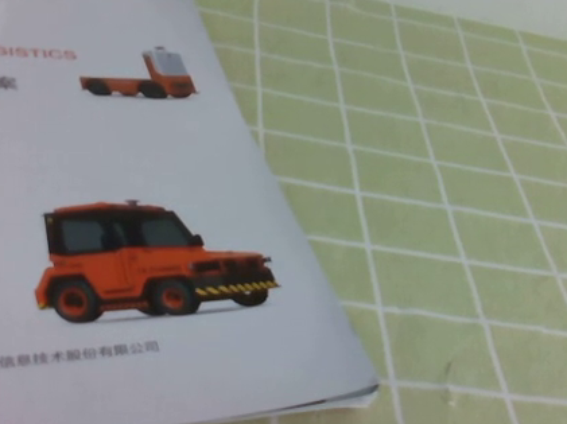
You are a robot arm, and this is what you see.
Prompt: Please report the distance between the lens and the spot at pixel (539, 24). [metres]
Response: About 0.546 metres

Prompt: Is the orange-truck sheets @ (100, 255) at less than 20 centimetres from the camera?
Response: Nope

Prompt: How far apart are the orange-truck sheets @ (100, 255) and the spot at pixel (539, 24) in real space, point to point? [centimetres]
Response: About 37.6 centimetres

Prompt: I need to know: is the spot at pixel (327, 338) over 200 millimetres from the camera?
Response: Yep

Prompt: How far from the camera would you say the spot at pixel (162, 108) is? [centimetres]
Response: About 36.6 centimetres

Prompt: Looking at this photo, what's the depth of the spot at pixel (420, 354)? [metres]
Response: About 0.303 metres

